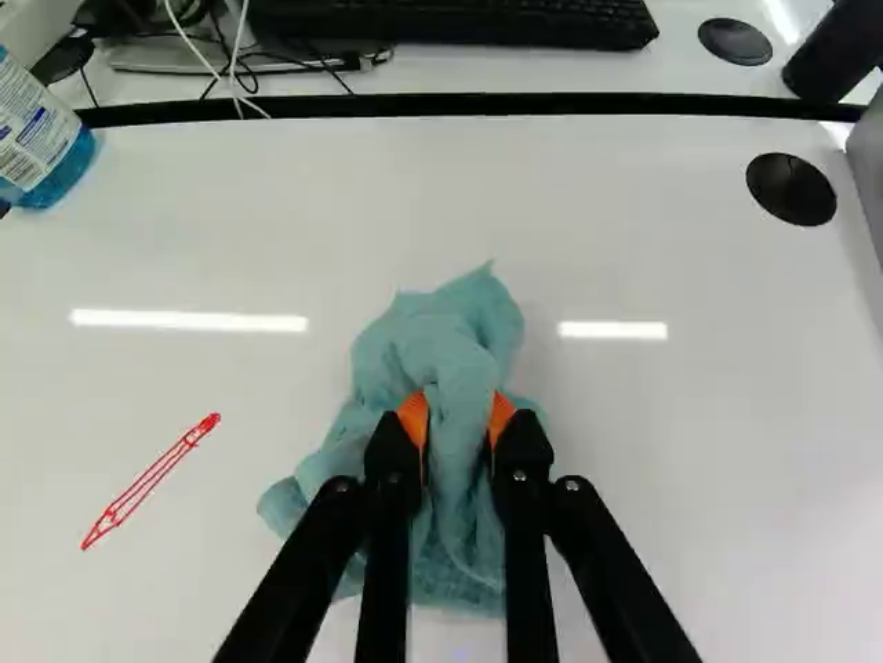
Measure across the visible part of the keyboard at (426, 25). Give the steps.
Real size ≈ 43.0 cm
Edge pixels: (253, 25), (656, 25)
Size in pixels = 656 − 253 = 403 px
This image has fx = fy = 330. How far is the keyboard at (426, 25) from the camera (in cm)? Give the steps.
Distance = focal length × real size ÷ size in pixels = 330 × 43.0 ÷ 403 = 35.2 cm
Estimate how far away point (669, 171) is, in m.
0.312
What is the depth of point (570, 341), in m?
0.259
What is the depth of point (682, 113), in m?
0.340
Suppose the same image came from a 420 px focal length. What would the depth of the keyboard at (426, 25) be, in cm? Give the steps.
Distance = focal length × real size ÷ size in pixels = 420 × 43.0 ÷ 403 = 44.8 cm
